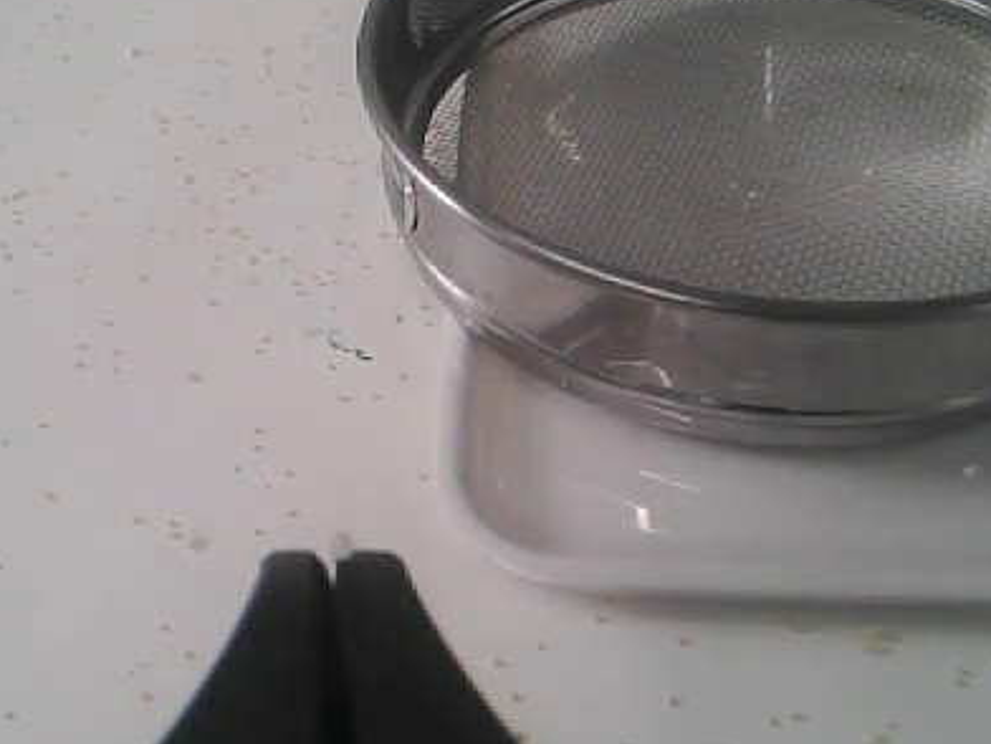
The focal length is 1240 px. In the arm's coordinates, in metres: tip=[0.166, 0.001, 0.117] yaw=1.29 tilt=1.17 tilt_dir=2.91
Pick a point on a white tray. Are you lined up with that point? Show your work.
White tray: pixel (699, 522)
Spot straight below the gripper: below the image
Gap right in the image ≈ 0.070 m
Gap up in the image ≈ 0.101 m
Image right, in the arm's axes = (cos(yaw), sin(yaw)) = (cos(1.29), sin(1.29)) = (0.277, 0.961)
Image up, in the arm's axes = (-sin(yaw), cos(yaw)) = (-0.961, 0.277)
Move = gap right × image right + gap up × image up = 0.070 × (0.277, 0.961) + 0.101 × (-0.961, 0.277) = (-0.078, 0.095) m
Target = tip + move = (0.166, 0.001) + (-0.078, 0.095) = (0.088, 0.096) m
Distance to move = √((-0.078)² + 0.095²) = 0.123 m
Lined up (within 0.02 m)? 0.123 ≥ 0.02, so no
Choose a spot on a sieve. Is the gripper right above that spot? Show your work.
Sieve: pixel (719, 307)
Spot straight below the gripper: below the image
Gap right in the image ≈ 0.071 m
Gap up in the image ≈ 0.114 m
Image right, in the arm's axes = (cos(yaw), sin(yaw)) = (cos(1.29), sin(1.29)) = (0.277, 0.961)
Image up, in the arm's axes = (-sin(yaw), cos(yaw)) = (-0.961, 0.277)
Move = gap right × image right + gap up × image up = 0.071 × (0.277, 0.961) + 0.114 × (-0.961, 0.277) = (-0.090, 0.100) m
Target = tip + move = (0.166, 0.001) + (-0.090, 0.100) = (0.076, 0.101) m
Distance to move = √((-0.090)² + 0.100²) = 0.135 m
Lined up (within 0.02 m)? 0.135 ≥ 0.02, so no
